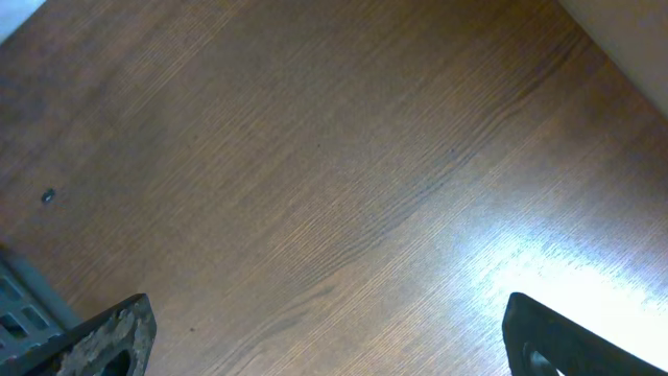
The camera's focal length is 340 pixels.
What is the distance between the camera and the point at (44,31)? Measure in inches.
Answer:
13.7 in
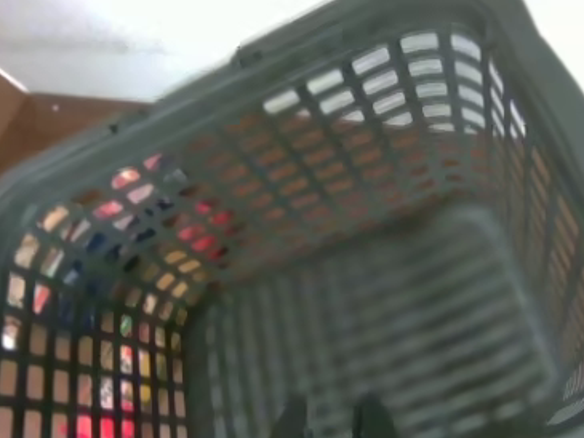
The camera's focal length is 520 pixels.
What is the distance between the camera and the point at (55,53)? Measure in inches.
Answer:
32.9 in
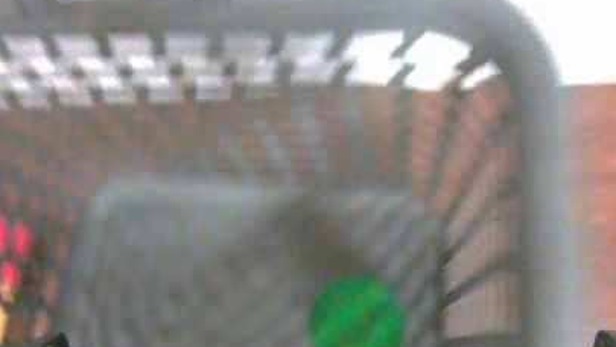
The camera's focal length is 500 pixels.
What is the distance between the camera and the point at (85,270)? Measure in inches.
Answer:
19.4 in
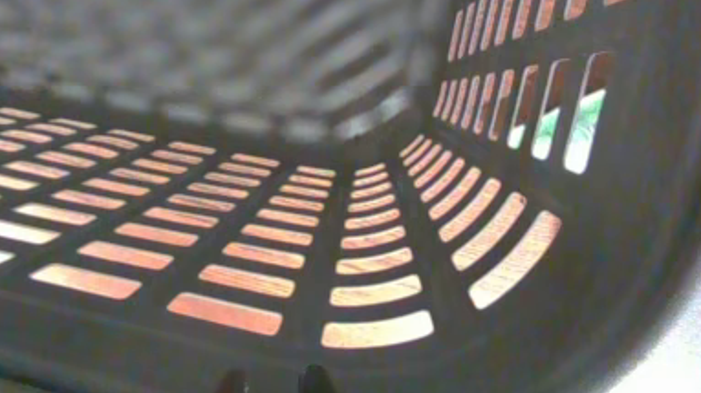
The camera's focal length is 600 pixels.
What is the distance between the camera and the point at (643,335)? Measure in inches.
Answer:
4.0 in
